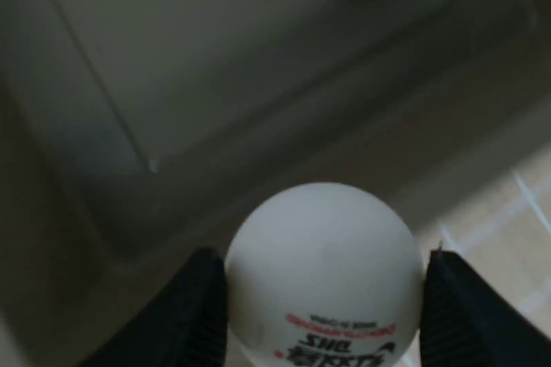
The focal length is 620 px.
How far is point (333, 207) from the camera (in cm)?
11.1
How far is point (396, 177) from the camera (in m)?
0.217
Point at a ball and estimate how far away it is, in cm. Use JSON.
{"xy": [323, 263], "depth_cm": 10.4}
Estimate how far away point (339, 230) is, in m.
0.107
